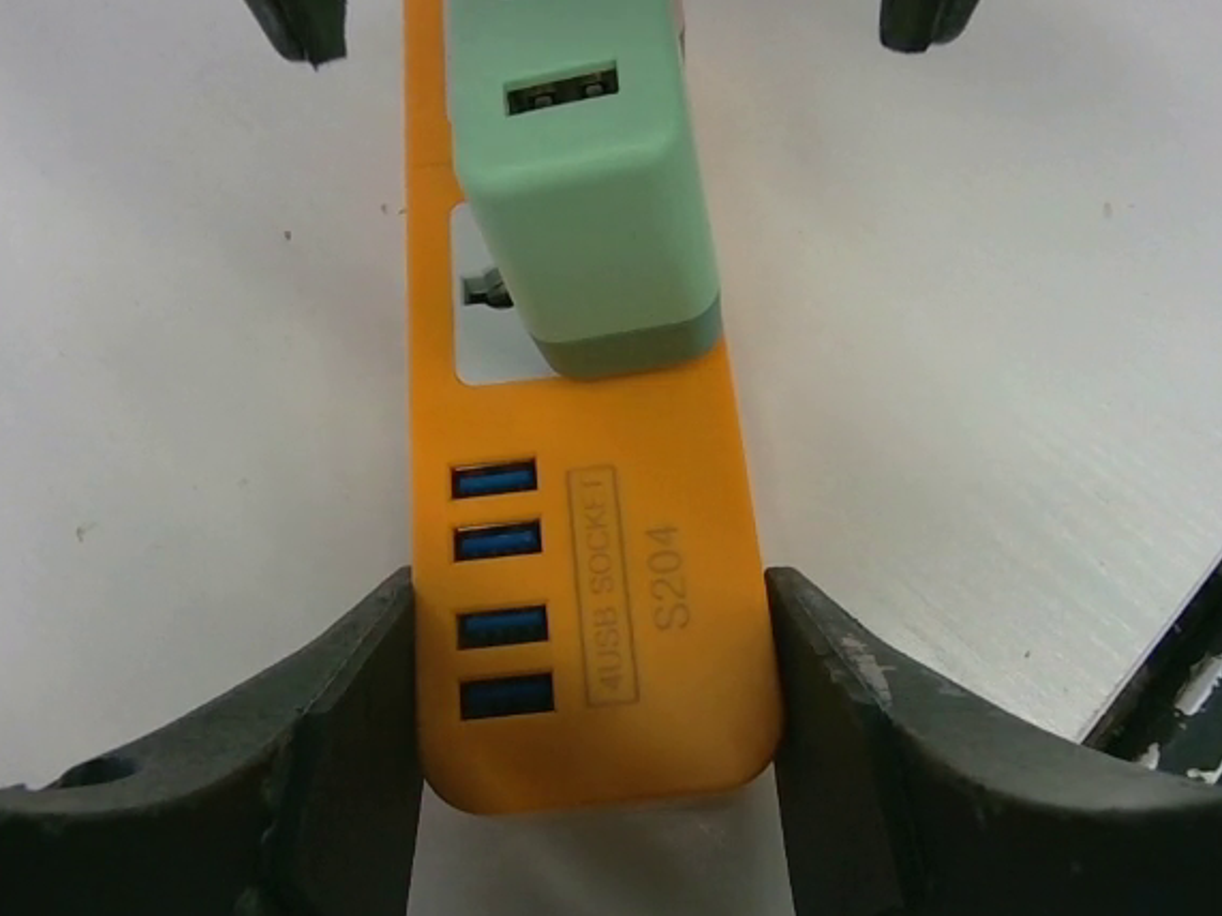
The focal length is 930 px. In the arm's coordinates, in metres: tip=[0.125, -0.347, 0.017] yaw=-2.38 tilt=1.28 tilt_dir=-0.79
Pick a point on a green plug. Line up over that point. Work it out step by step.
Green plug: pixel (583, 195)
Going straight down, the gripper lands at: (604, 589)
Gap right in the picture ≈ 0.004 m
Gap up in the picture ≈ 0.023 m
Picture right, in the arm's axes = (cos(yaw), sin(yaw)) = (cos(-2.38), sin(-2.38)) = (-0.724, -0.690)
Picture up, in the arm's axes = (-sin(yaw), cos(yaw)) = (0.690, -0.724)
Move = gap right * picture right + gap up * picture up = 0.004 * (-0.724, -0.690) + 0.023 * (0.690, -0.724) = (0.013, -0.019) m
New position = tip + move = (0.125, -0.347) + (0.013, -0.019) = (0.138, -0.366) m
Distance to move = sqrt(0.013^2 + (-0.019)^2) = 0.023 m
Already lined up (within 0.02 m)? 0.023 >= 0.02, so no
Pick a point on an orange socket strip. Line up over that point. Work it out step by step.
Orange socket strip: pixel (700, 495)
Going straight down, the gripper lands at: (604, 589)
Gap right in the picture ≈ 0.016 m
Gap up in the picture ≈ 0.005 m
Picture right, in the arm's axes = (cos(yaw), sin(yaw)) = (cos(-2.38), sin(-2.38)) = (-0.724, -0.690)
Picture up, in the arm's axes = (-sin(yaw), cos(yaw)) = (0.690, -0.724)
Move = gap right * picture right + gap up * picture up = 0.016 * (-0.724, -0.690) + 0.005 * (0.690, -0.724) = (-0.008, -0.015) m
New position = tip + move = (0.125, -0.347) + (-0.008, -0.015) = (0.117, -0.362) m
Distance to move = sqrt((-0.008)^2 + (-0.015)^2) = 0.017 m
Already lined up (within 0.02 m)? 0.017 < 0.02, so yes
